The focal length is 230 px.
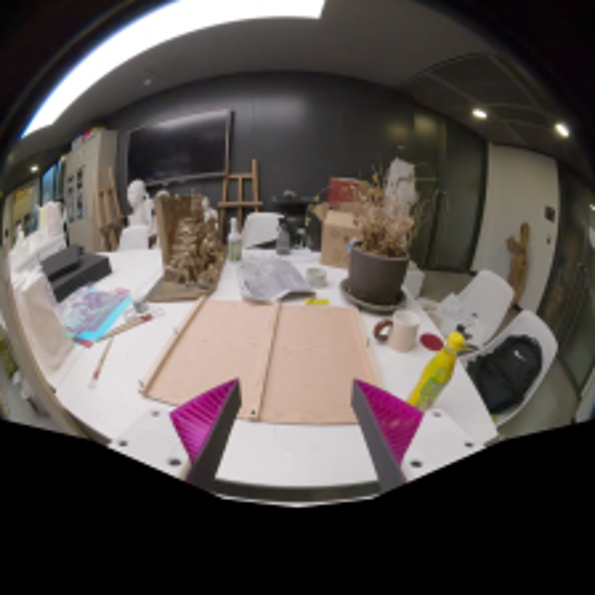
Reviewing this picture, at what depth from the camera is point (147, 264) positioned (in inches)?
45.09

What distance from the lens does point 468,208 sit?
2830 mm

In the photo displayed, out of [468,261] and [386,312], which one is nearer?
[386,312]

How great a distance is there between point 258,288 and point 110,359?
2.046 feet

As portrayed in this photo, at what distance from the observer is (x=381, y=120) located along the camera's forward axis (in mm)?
2151

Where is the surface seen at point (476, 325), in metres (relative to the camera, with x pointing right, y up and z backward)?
(1.169, -0.187, -1.171)

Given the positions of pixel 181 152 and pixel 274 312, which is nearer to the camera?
pixel 274 312

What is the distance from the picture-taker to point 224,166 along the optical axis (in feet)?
7.545

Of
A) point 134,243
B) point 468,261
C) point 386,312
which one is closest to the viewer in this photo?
point 386,312

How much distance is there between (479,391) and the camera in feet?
2.385

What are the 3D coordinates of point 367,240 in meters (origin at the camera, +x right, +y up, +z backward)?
(0.256, 0.207, -0.809)

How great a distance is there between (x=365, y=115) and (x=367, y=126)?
0.520 ft

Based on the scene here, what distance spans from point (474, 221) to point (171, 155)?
467.5 centimetres

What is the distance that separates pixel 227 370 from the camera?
0.537 metres

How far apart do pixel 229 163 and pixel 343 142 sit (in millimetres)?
1394

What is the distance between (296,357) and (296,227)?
179.9 cm

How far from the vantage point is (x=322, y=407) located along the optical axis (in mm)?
459

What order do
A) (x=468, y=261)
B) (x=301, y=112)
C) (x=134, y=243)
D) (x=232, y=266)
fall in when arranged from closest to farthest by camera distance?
(x=232, y=266), (x=134, y=243), (x=301, y=112), (x=468, y=261)

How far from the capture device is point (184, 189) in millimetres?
2447

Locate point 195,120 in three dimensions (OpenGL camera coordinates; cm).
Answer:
(-123.9, 212.3, -196.2)

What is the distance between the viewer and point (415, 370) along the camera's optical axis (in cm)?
56.0

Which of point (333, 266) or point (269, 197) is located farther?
point (269, 197)

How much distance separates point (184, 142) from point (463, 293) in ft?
10.682
